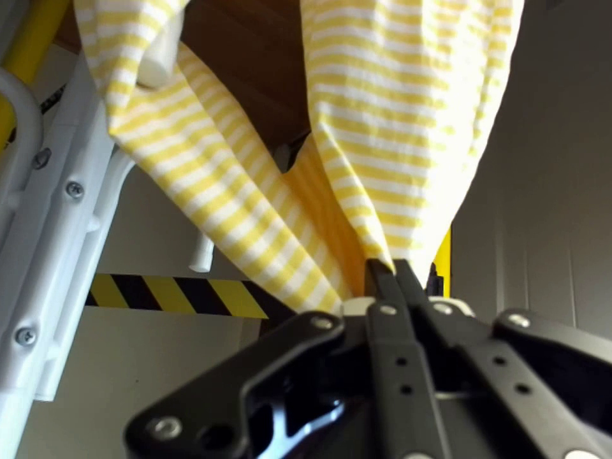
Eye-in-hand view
Would you say the yellow-and-white striped cloth located at (399, 133) sits under 20 inches away from the camera? Answer in JSON. -> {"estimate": true}
Depth-wise, which is further back, the spot at pixel (301, 127) or the white coat stand located at (23, 255)? Answer in JSON. -> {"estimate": "spot at pixel (301, 127)"}
Estimate, in the real 3D scene, the distance from the spot at pixel (301, 127) to the white coat stand located at (23, 255). Give it in inches. No need to be exact. Answer in JSON. -> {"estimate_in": 65}
Tell me the distance from the camera to the spot at pixel (230, 338). Give it in inches. No need to be exact. Answer in JSON. -> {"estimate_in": 74}
Distance from the yellow-and-white striped cloth located at (399, 133) to the spot at pixel (459, 243) in inches? No need to be exact. Answer in JSON. -> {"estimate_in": 38}
Of the spot at pixel (89, 131) and the spot at pixel (133, 339), which sits deeper in the scene? Answer in JSON. -> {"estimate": "spot at pixel (133, 339)"}
